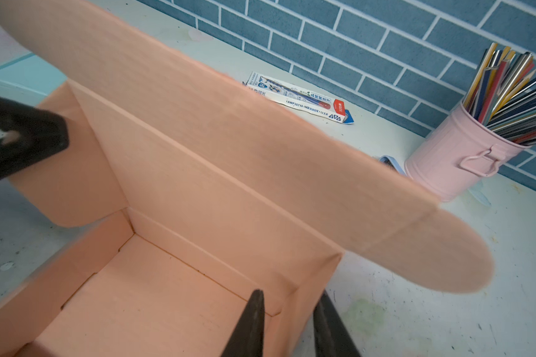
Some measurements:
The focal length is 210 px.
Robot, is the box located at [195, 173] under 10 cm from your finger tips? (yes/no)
yes

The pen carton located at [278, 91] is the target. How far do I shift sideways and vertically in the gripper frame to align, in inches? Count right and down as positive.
-0.2, -1.8

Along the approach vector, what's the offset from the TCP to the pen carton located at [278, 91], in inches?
13.7

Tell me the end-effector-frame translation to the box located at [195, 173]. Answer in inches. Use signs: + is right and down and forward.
-1.5, -1.9, 0.8

